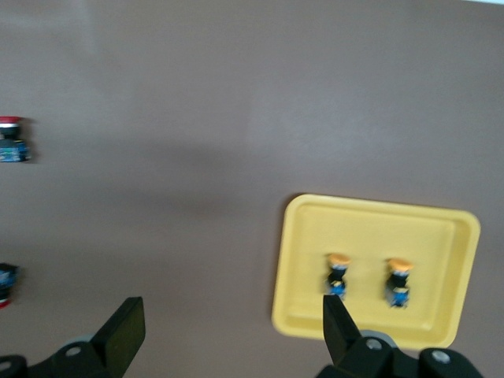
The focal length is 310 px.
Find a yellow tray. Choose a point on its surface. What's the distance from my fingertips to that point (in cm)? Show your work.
Where the fingertips would meet: pixel (233, 301), depth: about 16.4 cm
Yellow tray: pixel (372, 231), depth: about 54.9 cm
Ahead = object depth - fingertip depth = 54.9 - 16.4 = 38.5 cm
Right of the fingertips: about 22.4 cm
Down from the fingertips: about 1.5 cm
Straight-line distance = sqrt(ahead^2 + right^2 + down^2) = sqrt(38.5^2 + 22.4^2 + 1.5^2) = 44.6 cm
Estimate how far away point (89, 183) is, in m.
0.550
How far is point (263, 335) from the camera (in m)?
0.589
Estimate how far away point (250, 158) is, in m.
0.535
